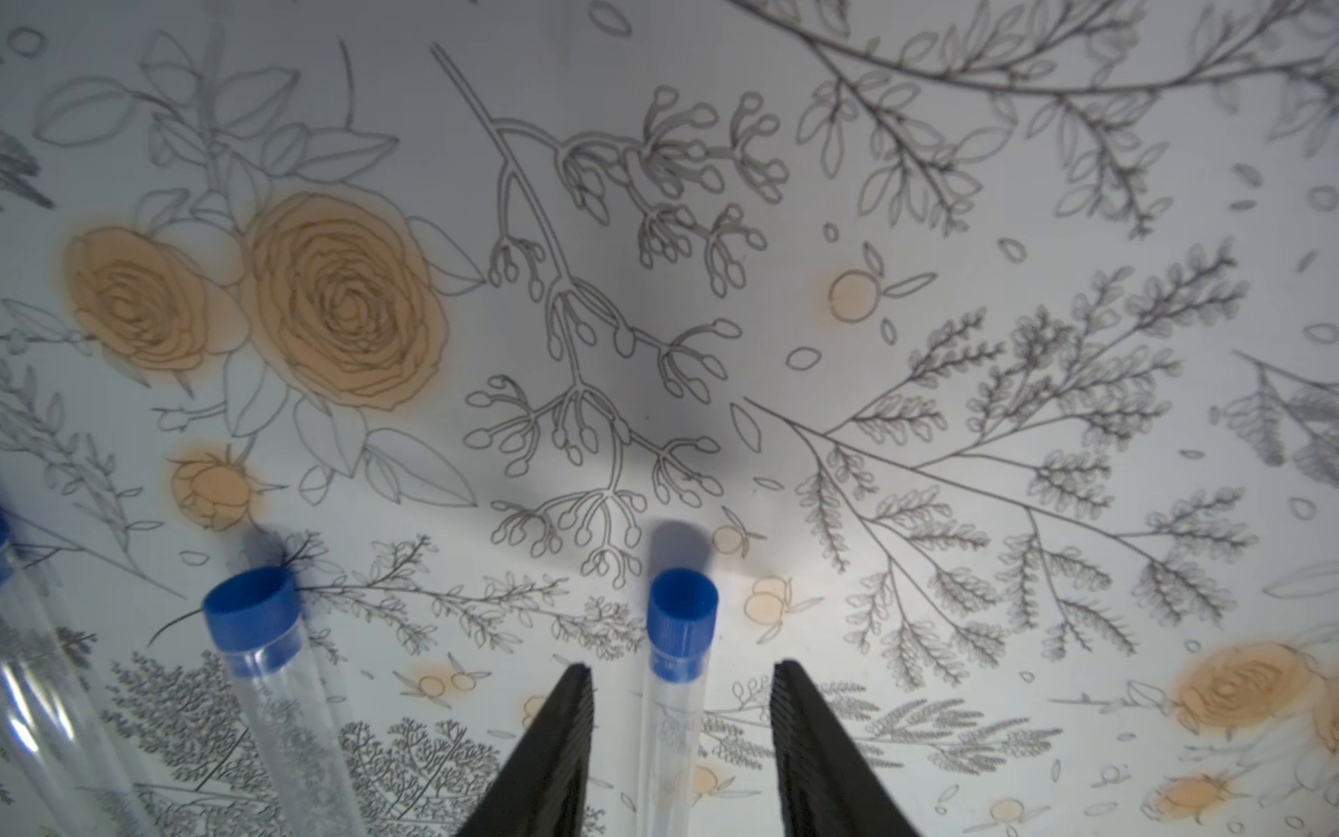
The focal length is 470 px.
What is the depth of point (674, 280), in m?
0.087
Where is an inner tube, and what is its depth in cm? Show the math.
Position in the image: (674, 731)
Opposite edges: (644, 700), (702, 705)
Apparent size = sqrt((702 - 644)^2 + (705 - 700)^2) = 58 px
Physical size: about 1.5 cm
Depth = focal length * physical size / apparent size = 470 * 1.5 / 58 = 12.2 cm
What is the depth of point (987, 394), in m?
0.093
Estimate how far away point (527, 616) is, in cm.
11.6
